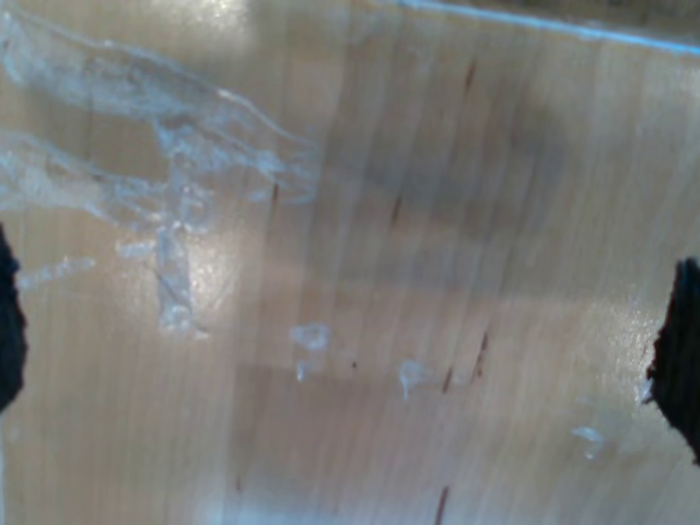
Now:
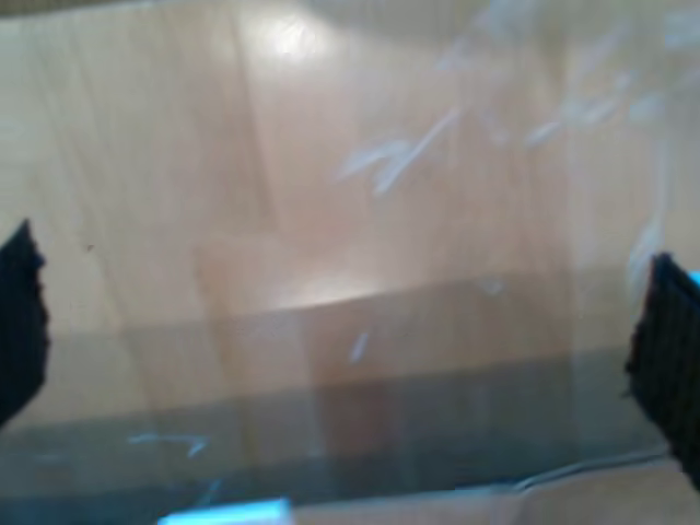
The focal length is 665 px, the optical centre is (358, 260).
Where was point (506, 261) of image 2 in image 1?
out of view
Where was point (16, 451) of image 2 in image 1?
out of view
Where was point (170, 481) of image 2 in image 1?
out of view
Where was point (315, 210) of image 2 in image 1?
out of view
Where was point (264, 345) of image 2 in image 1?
out of view
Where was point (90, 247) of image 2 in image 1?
out of view
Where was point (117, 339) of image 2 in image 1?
out of view
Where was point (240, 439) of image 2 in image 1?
out of view
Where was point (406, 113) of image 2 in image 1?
out of view
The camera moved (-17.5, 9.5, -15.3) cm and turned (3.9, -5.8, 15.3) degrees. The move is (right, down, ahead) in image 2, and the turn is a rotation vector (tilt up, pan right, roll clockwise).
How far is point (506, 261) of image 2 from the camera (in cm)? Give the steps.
Same point in image 1: out of view, so can't triangulate
Estimated depth ≈ 30.9 cm
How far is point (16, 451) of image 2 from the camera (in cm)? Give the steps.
Same point in image 1: out of view, so can't triangulate
Estimated depth ≈ 36.0 cm
